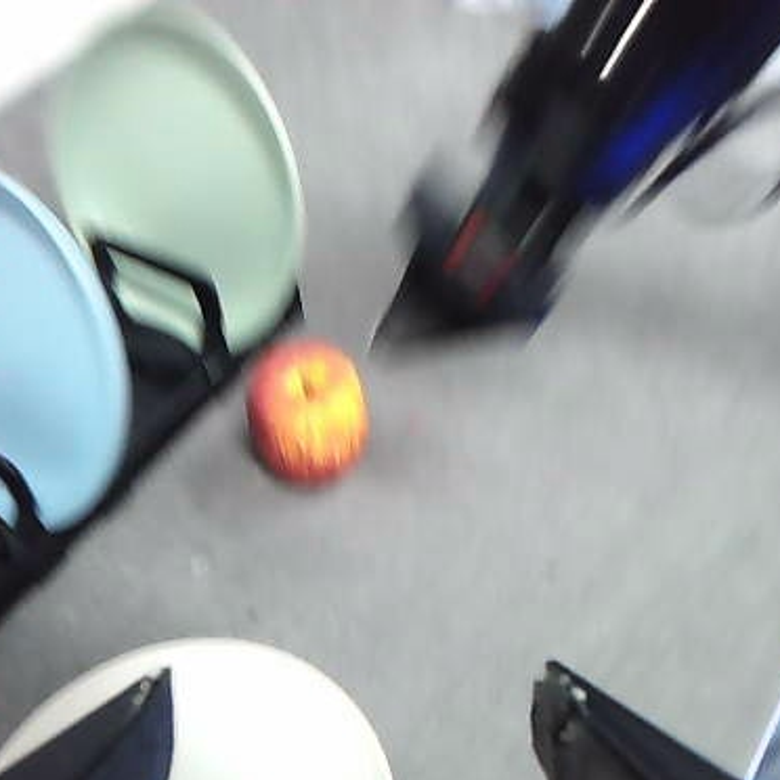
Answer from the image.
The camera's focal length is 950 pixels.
- What width must the gripper clear to close on the apple at (x=307, y=397) (millimetres)? Roughly is fine. Answer in JSON.
- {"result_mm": 67}
- Please report the distance between the lens and the apple at (x=307, y=397). Give it in millimetres. Roughly is fine. Answer in JSON.
- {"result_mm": 535}
